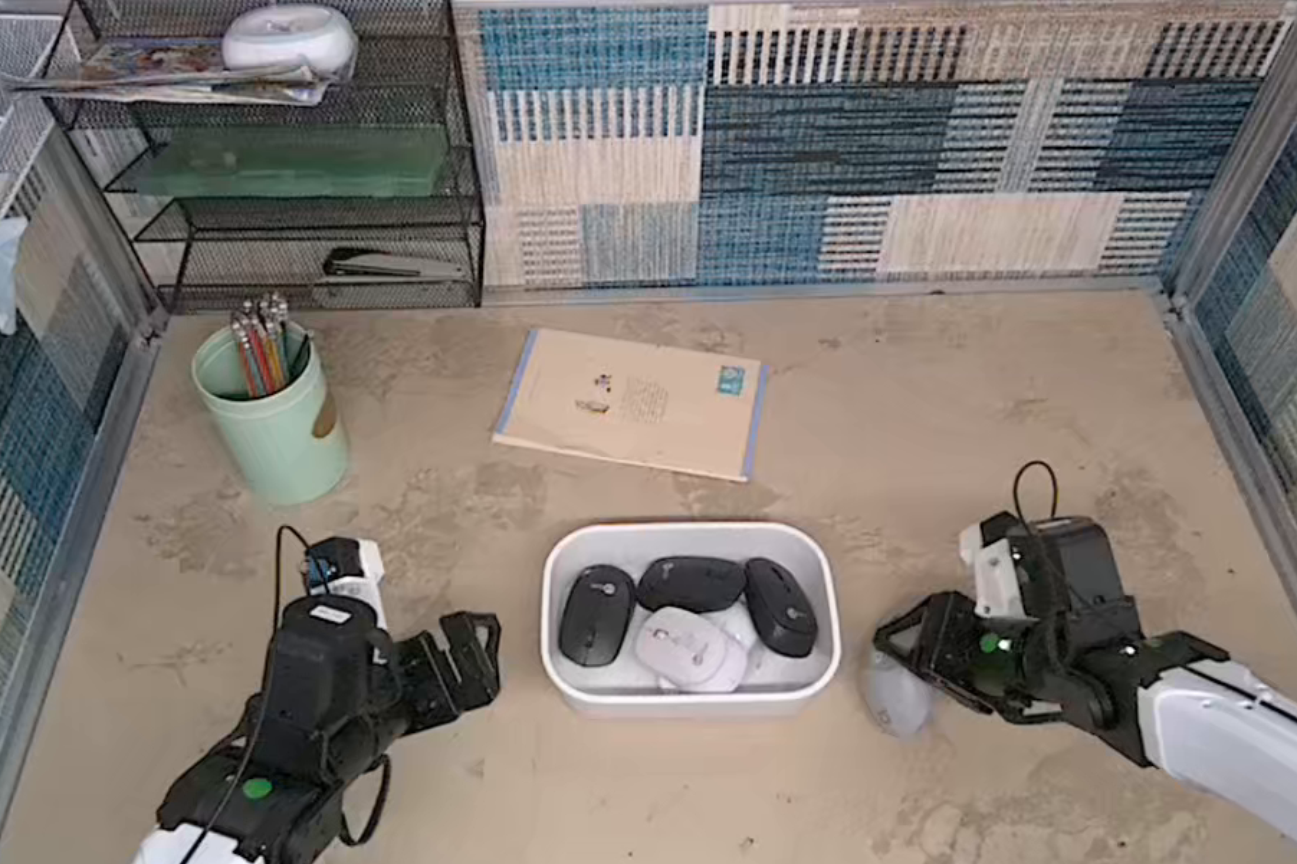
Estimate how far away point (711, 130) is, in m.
1.112
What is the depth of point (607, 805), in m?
0.875
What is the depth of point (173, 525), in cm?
104.7
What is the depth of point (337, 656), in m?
0.641
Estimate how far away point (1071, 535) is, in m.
0.714
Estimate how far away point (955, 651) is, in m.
0.806
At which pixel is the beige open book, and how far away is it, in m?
(574, 394), 1.129 m
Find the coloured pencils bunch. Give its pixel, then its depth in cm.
(269, 350), 97.5 cm
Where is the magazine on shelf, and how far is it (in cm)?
(171, 69), 93.4 cm
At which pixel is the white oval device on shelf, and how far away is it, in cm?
(321, 39), 89.4 cm
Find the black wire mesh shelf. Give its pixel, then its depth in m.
(357, 199), 0.950 m
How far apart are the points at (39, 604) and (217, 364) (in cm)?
29.9
